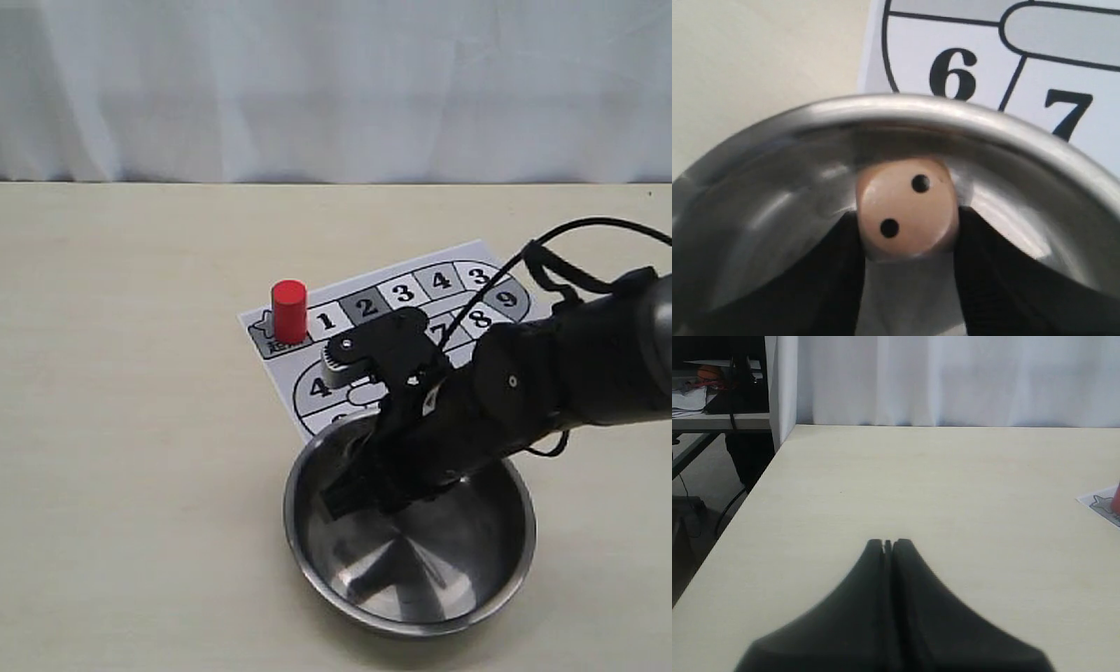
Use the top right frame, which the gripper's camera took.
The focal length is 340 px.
From this photo, how wide is the die at column 906, row 208, in cm? Digits only. Answer: 3.1
